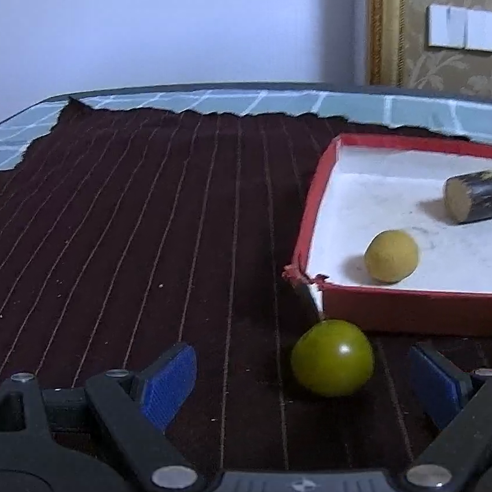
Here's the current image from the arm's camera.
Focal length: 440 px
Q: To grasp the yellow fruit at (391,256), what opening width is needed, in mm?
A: 31 millimetres
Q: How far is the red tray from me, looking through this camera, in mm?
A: 185 millimetres
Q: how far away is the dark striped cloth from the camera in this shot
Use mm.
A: 288 millimetres
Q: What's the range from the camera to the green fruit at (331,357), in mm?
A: 169 millimetres
